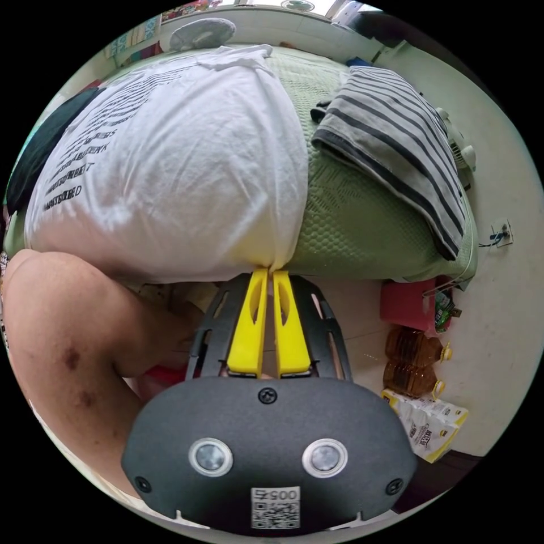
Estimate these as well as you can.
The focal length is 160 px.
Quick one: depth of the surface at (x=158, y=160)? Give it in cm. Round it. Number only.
9
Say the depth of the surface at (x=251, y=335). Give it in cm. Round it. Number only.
7
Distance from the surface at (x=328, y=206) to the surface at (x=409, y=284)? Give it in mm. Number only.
681
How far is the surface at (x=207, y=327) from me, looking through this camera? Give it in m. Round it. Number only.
0.07
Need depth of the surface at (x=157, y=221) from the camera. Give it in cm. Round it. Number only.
12
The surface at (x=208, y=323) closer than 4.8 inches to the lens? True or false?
true
